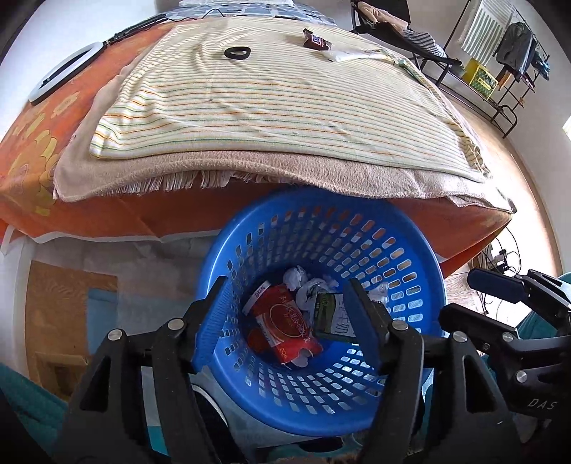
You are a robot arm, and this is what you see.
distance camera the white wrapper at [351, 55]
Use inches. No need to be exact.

The camera is 10 inches from the white wrapper at [351, 55].

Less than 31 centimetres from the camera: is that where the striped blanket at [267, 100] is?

Yes.

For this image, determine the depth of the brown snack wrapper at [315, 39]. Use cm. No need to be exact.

Looks like 27 centimetres.

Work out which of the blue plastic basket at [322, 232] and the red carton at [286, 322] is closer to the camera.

It's the blue plastic basket.

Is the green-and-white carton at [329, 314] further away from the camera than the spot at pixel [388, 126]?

Yes.

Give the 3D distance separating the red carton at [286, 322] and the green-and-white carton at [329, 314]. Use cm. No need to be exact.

Roughly 8 centimetres.

